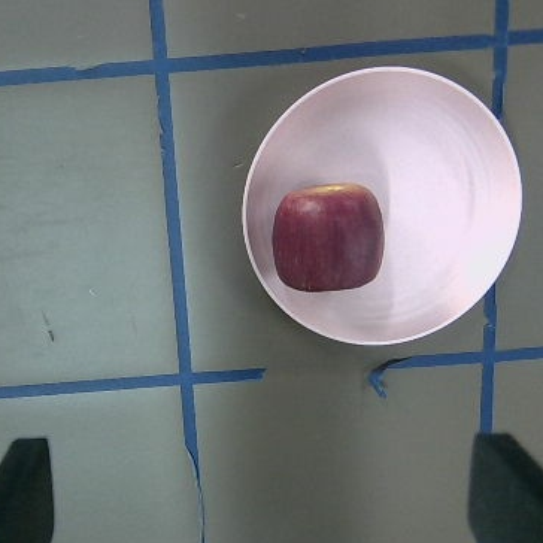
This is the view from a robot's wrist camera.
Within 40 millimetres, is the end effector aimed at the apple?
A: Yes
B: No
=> B
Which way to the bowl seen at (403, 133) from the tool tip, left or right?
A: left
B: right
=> B
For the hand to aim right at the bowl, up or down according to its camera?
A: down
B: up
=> B
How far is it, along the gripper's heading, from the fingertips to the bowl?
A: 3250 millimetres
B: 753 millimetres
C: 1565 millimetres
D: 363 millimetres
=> D
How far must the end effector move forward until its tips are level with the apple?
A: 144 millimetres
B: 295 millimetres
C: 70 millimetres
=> B
